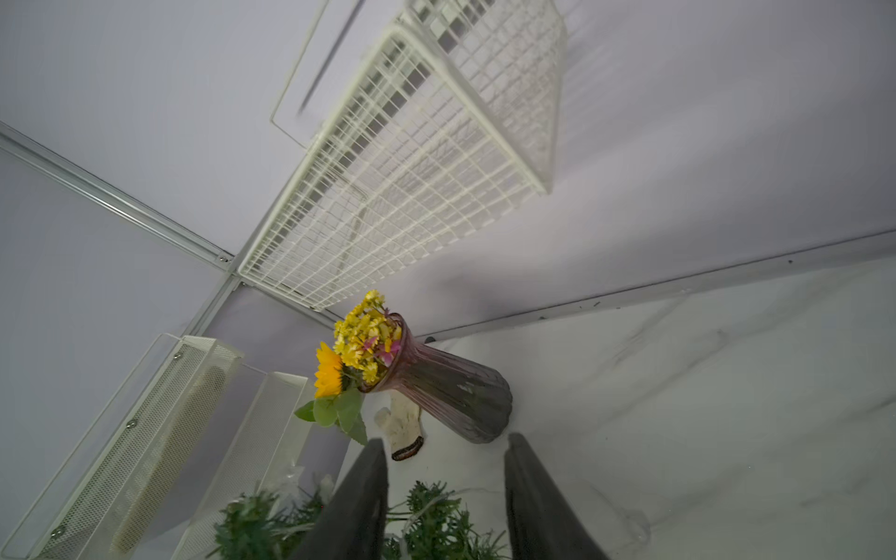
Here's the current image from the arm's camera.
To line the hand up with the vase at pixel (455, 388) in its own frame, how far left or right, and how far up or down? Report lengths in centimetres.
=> right 1.5 centimetres / down 22.5 centimetres
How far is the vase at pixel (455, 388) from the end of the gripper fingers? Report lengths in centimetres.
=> approximately 33.5 centimetres
